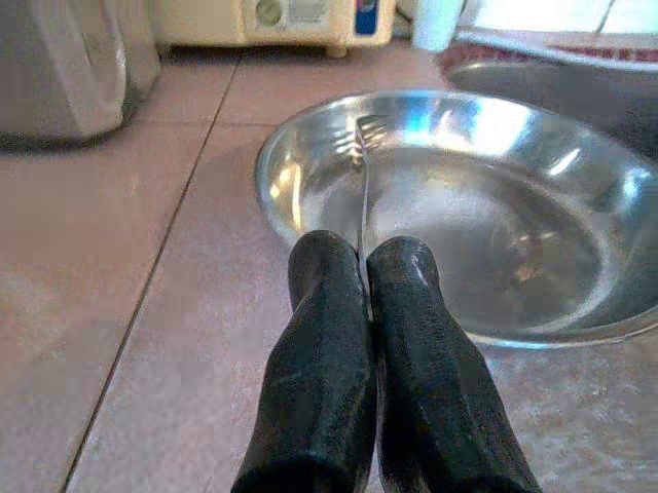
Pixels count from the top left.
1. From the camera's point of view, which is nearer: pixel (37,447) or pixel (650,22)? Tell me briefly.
Pixel (37,447).
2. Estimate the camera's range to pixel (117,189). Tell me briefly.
Depth: 22.0 cm.
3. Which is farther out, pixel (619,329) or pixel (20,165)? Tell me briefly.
My answer is pixel (20,165).
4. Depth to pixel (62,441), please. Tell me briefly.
I'd say 12.6 cm.
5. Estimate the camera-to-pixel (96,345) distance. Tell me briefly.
About 15.1 cm.
